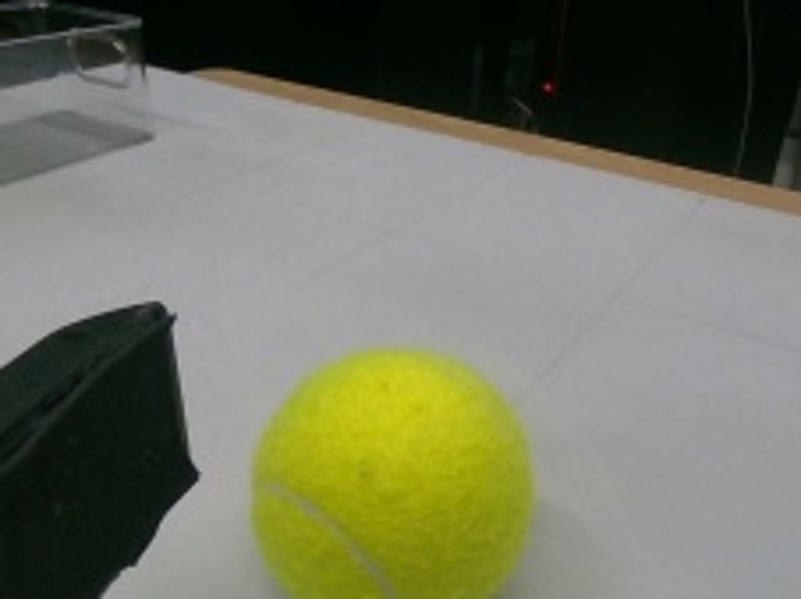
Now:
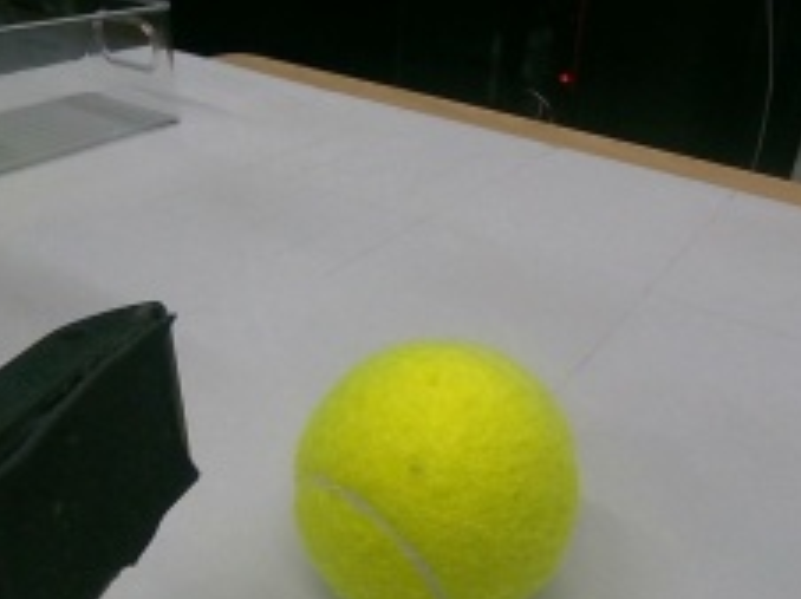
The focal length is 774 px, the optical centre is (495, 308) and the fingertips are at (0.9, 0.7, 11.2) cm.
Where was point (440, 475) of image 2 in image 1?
[389, 479]
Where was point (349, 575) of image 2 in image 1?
[303, 581]
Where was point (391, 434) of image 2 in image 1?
[341, 440]
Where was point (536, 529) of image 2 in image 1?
[488, 531]
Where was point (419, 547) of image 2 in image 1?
[370, 551]
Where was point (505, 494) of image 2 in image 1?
[454, 497]
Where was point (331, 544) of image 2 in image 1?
[285, 549]
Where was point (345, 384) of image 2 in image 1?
[299, 392]
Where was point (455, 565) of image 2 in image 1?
[406, 568]
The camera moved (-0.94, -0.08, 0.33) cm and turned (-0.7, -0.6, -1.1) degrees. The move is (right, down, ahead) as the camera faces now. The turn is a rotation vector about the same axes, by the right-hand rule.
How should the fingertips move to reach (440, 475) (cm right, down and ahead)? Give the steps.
In image 1: (389, 479)
Lens distortion: small
With the camera's turn undone = (389, 479) rotated by (0.7, 0.6, 1.1) degrees = (394, 467)
Disparity in x = 394 - 440 = -46 px
Pixels from centre = 394 - 495 = -101 px
Depth = (focal length × move right - pixels from centre × move ahead) / disparity = (774 × (-0.94) - (-101) × 0.33) / (-46) = (-727.56 - (-33.33)) / (-46) = -694.23 / (-46) = 15.1 cm
Right of the camera = (x - centre x) × depth / focal length = (440 - 495) × 15.1 / 774 = -1.1 cm
Down from the camera = (y - centre y) × depth / focal length = (475 - 308) × 15.1 / 774 = 3.3 cm
Offset = (right, down, depth) - fingertips = (-1.1, 3.3, 15.1) - (0.9, 0.7, 11.2) = (-2.0, 2.6, 3.9) cm
If I closed now, would that point be between the fingertips? no
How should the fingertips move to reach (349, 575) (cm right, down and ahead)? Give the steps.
In image 1: (303, 581)
Lens distortion: small
With the camera's turn undone = (303, 581) rotated by (0.7, 0.6, 1.1) degrees = (307, 566)
Disparity in x = 307 - 349 = -42 px
Pixels from centre = 307 - 495 = -188 px
Depth = (focal length × move right - pixels from centre × move ahead) / disparity = (774 × (-0.94) - (-188) × 0.33) / (-42) = (-727.56 - (-62.04)) / (-42) = -665.52 / (-42) = 15.8 cm
Right of the camera = (x - centre x) × depth / focal length = (349 - 495) × 15.8 / 774 = -3.0 cm
Down from the camera = (y - centre y) × depth / focal length = (575 - 308) × 15.8 / 774 = 5.5 cm
Offset = (right, down, depth) - fingertips = (-3.0, 5.5, 15.8) - (0.9, 0.7, 11.2) = (-3.9, 4.8, 4.6) cm
If I closed now, would that point be between the fingertips? no
